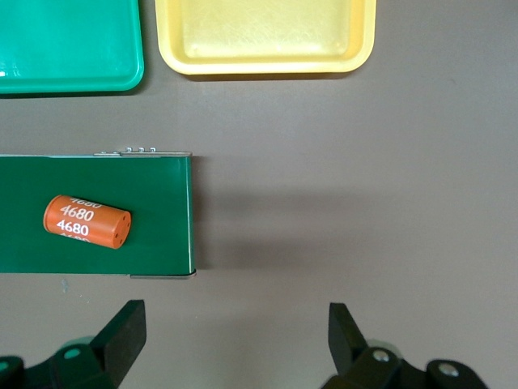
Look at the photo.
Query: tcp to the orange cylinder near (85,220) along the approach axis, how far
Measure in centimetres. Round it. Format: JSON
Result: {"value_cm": 20}
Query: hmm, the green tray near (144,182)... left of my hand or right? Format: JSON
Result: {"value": "left"}
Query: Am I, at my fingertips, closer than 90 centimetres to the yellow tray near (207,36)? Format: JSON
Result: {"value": true}
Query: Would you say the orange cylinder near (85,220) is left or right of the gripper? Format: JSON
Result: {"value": "left"}
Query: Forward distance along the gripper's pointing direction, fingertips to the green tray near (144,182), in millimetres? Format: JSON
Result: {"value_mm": 221}
